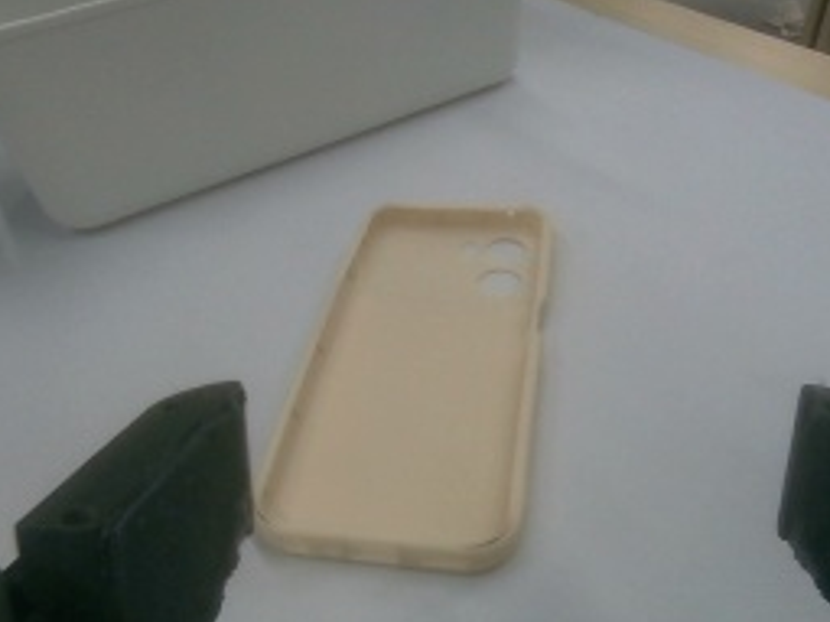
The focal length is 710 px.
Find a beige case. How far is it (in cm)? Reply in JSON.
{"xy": [398, 467], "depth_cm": 22.7}
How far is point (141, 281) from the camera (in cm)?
30.3
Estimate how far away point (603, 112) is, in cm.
37.8
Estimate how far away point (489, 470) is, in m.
0.224
